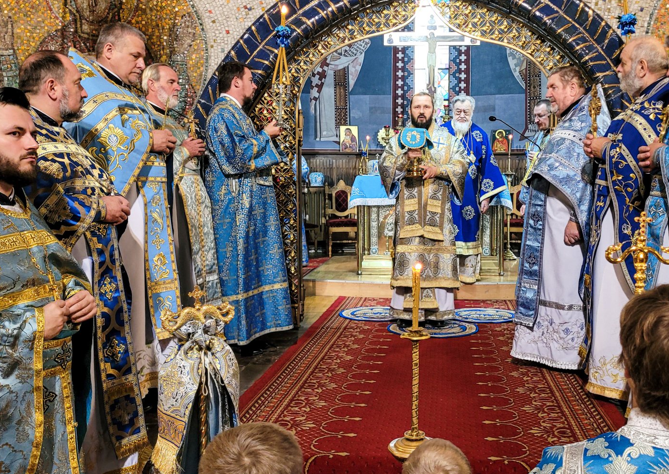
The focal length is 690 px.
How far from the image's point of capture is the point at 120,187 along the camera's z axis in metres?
4.25

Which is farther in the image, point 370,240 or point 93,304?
point 370,240

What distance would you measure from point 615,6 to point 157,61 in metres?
4.63

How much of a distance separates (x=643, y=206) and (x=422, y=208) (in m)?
2.49

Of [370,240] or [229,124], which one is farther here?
[370,240]

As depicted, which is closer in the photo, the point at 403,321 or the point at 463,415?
the point at 463,415

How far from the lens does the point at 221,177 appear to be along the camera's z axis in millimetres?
5791

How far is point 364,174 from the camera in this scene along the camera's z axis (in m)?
11.1

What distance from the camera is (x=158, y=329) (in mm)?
4448

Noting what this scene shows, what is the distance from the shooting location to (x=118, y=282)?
12.1ft

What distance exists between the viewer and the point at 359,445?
3.53 meters

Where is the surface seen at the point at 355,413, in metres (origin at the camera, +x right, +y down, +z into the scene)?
(0.13, 1.05, 4.06)

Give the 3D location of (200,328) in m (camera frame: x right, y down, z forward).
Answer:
(-0.47, 0.33, 2.48)

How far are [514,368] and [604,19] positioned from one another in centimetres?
371

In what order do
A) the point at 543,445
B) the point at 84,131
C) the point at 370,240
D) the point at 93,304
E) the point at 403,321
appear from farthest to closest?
the point at 370,240
the point at 403,321
the point at 84,131
the point at 543,445
the point at 93,304

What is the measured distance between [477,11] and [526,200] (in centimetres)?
256

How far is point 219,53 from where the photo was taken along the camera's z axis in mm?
7206

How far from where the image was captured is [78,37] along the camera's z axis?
7.04 metres

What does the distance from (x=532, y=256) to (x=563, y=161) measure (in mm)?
784

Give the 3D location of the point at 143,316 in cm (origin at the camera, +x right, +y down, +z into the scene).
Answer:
(-121, 51, 449)

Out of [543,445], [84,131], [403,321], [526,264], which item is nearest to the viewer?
[543,445]

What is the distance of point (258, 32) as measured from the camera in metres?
7.14

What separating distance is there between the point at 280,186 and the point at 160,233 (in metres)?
2.52
